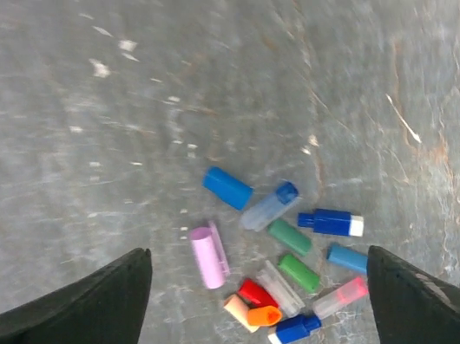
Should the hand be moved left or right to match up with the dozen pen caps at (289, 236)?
Right

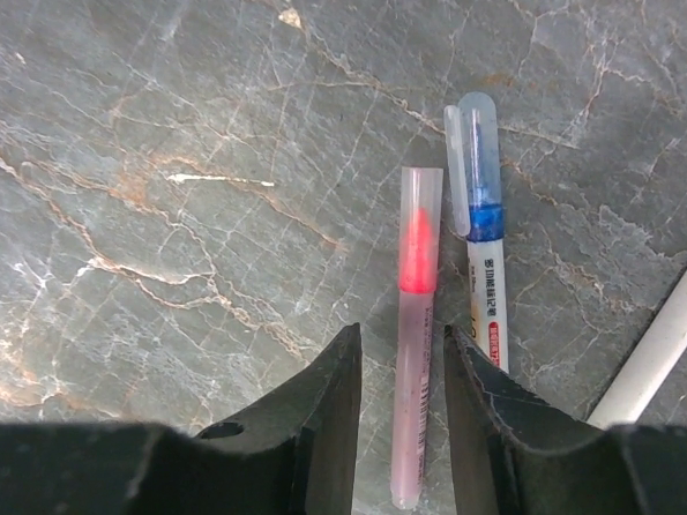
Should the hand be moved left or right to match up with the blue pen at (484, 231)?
Right

